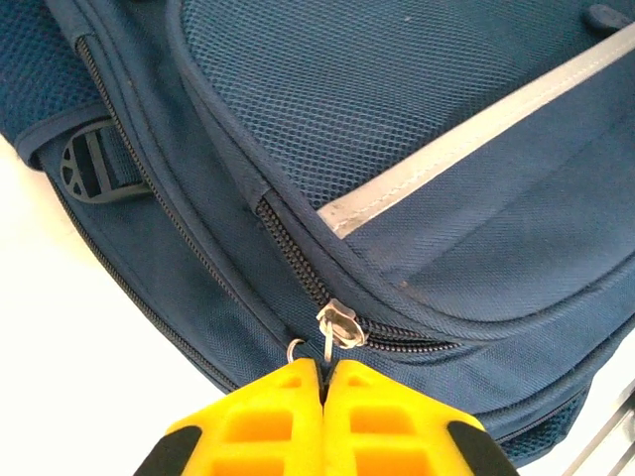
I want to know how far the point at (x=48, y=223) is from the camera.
Depth: 19.3cm.
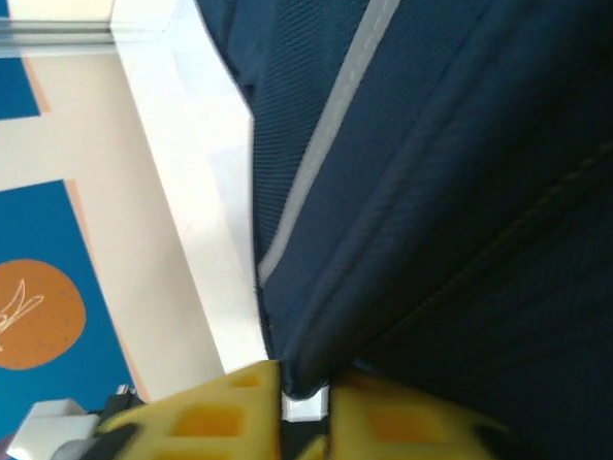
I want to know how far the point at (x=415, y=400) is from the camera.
Depth: 7.1cm.
